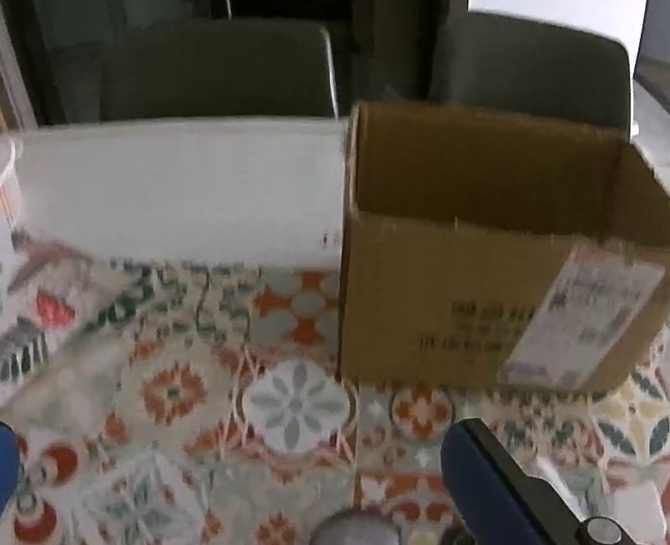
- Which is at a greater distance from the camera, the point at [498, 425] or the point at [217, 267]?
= point at [217, 267]
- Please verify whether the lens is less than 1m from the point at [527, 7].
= No.
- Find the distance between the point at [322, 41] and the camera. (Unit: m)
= 0.684
